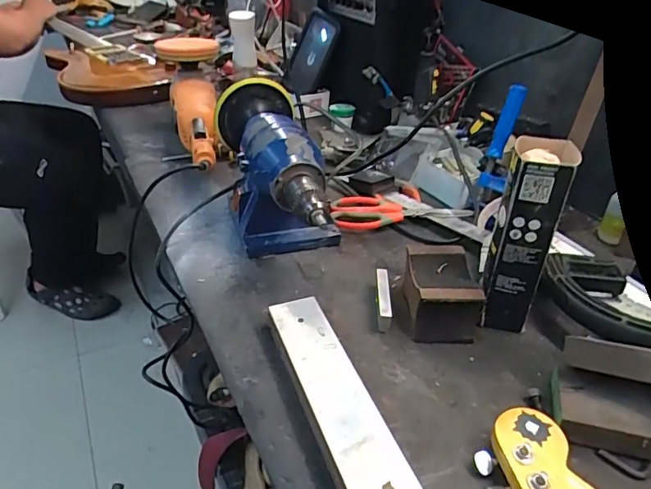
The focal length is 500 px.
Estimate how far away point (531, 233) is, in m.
0.472
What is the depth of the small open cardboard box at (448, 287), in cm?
53.5
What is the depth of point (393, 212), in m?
0.702
